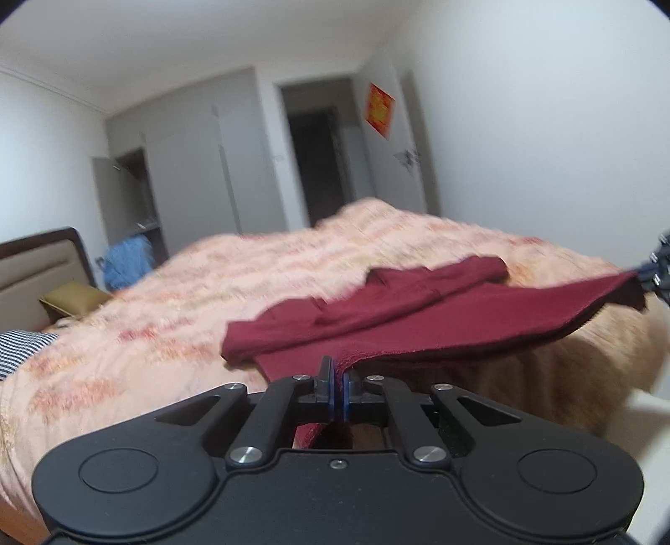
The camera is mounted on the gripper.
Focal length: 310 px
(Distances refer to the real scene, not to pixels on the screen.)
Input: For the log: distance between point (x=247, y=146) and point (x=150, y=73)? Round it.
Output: roughly 1.5m
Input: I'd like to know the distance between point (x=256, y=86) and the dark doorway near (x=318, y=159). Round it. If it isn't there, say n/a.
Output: roughly 1.9m
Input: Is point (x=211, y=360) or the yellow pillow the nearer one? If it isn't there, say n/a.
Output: point (x=211, y=360)
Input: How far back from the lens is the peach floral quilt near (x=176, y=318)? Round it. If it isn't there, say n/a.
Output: roughly 0.7m
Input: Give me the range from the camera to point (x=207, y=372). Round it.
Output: roughly 0.4m
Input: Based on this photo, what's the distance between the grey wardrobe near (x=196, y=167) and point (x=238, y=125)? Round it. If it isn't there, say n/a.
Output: roughly 0.6m
